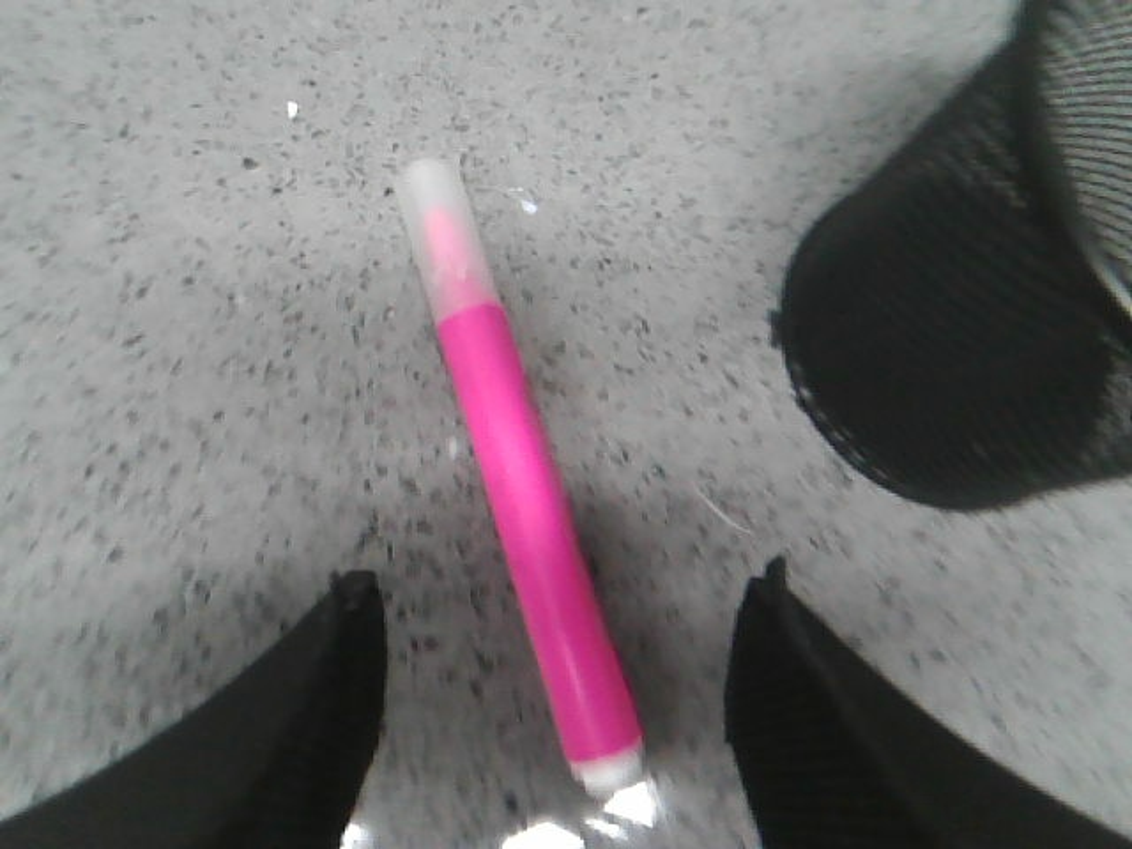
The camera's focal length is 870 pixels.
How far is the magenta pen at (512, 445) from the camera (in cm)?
18.3
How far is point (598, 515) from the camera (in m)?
0.19
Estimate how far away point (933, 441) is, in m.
0.18
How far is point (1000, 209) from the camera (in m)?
0.13
